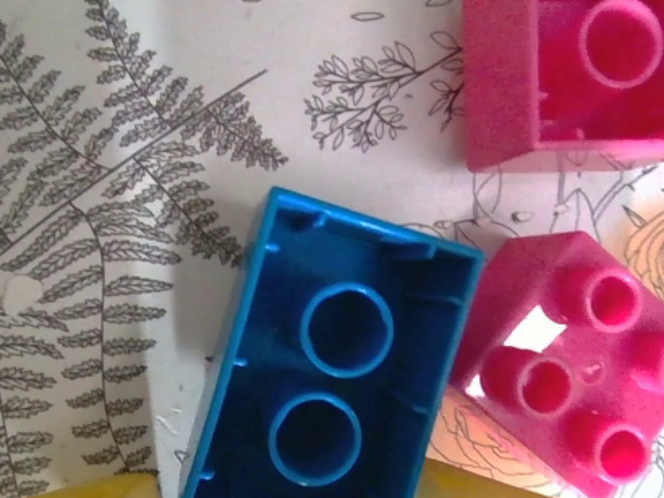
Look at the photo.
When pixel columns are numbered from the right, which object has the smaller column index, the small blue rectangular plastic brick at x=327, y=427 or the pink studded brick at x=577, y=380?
the pink studded brick
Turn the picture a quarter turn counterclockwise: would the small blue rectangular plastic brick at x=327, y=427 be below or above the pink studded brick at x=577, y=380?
below
